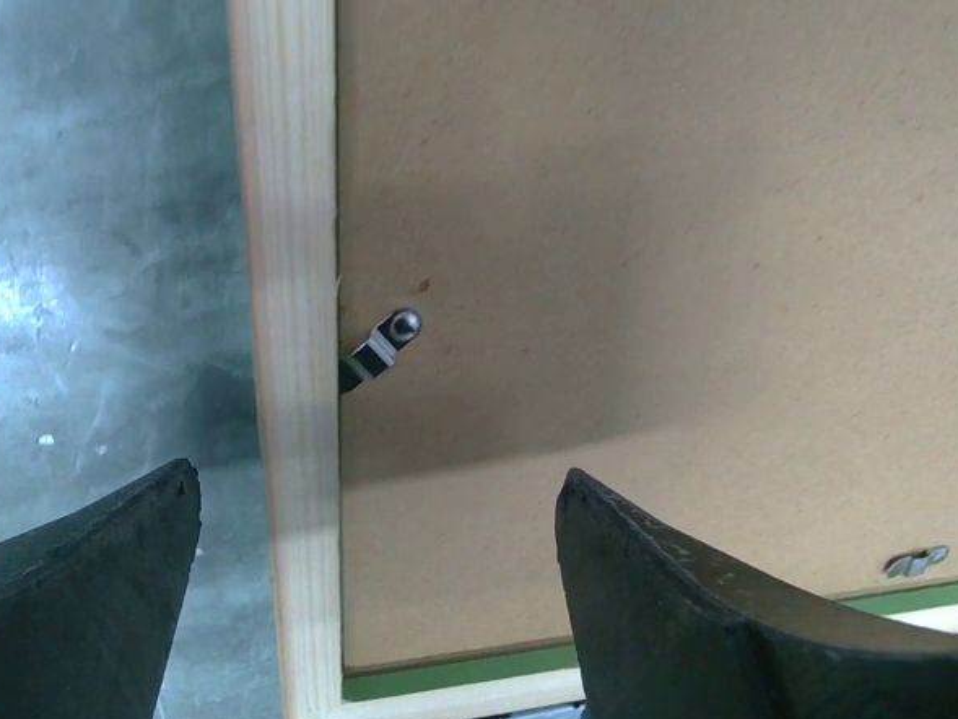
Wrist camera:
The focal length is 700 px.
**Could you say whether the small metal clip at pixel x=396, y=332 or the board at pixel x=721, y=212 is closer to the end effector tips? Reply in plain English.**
The small metal clip is closer.

